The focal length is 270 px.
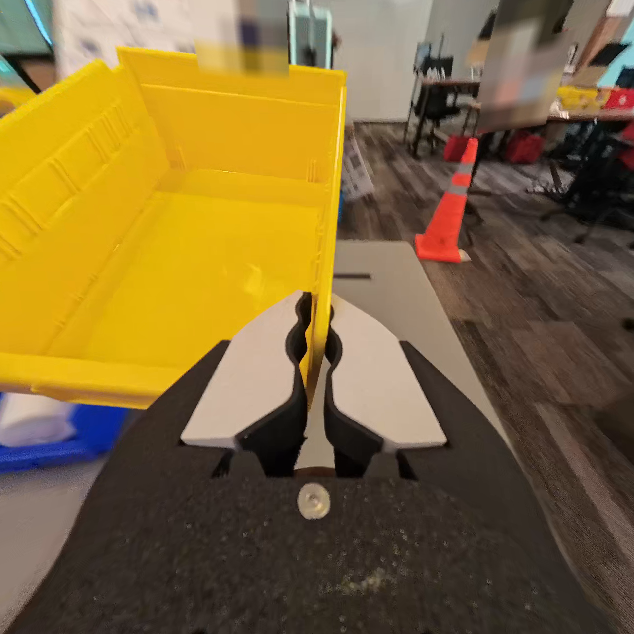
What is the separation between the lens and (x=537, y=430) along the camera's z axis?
1041mm

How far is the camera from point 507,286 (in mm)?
1691

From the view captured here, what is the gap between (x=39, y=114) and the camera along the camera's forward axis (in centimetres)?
17.8

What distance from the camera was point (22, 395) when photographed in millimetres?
314

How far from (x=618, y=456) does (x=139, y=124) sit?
163.2 centimetres

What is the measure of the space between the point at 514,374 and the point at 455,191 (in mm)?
1145

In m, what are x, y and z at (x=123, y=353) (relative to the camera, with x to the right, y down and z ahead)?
(-0.143, 0.027, 0.197)

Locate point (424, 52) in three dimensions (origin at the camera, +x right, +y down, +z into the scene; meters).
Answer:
(1.531, -3.773, 3.801)

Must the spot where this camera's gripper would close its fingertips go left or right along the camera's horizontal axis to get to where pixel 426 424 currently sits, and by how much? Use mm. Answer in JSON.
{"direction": "right", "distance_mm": 28}

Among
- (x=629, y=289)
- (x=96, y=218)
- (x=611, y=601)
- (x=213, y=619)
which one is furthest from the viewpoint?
(x=629, y=289)

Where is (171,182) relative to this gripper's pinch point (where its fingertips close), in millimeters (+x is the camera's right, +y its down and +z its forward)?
(-163, -141, 156)

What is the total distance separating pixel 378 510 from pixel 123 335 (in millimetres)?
224

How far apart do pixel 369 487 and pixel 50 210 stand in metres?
0.264

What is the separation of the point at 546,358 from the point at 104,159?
1712mm

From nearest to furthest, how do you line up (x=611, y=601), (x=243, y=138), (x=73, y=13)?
(x=243, y=138)
(x=73, y=13)
(x=611, y=601)

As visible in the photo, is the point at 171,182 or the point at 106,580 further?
the point at 171,182

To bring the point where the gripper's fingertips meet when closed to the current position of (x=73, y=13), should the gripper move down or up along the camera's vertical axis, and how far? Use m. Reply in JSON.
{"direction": "up", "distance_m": 0.479}

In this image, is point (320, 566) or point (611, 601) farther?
point (611, 601)

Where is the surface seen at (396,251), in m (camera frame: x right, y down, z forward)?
(0.210, -0.173, 0.706)

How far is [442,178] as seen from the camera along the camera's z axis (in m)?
3.210

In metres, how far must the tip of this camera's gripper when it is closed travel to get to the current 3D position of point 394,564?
0.113

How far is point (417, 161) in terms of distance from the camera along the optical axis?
3725mm

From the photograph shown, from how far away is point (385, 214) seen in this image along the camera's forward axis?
8.014 feet

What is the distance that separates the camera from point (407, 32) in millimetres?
4730

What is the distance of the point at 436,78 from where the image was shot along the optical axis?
327.0 centimetres

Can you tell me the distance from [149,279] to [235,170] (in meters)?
0.167

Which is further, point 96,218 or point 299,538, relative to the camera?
point 96,218
